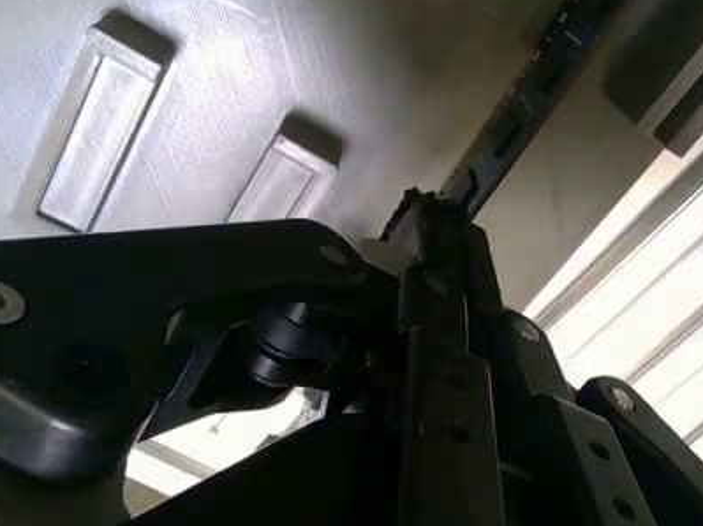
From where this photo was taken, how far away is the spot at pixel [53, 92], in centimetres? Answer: Roughly 17.7cm from the viewpoint.
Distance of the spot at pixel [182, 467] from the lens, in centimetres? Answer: The camera is 25.4cm from the spot at pixel [182, 467].
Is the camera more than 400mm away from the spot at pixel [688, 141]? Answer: no
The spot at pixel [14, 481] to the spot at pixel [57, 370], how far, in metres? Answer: Roughly 0.011m.
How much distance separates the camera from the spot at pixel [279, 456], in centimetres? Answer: Looks like 7.8cm.
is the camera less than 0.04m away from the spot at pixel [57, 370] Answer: no
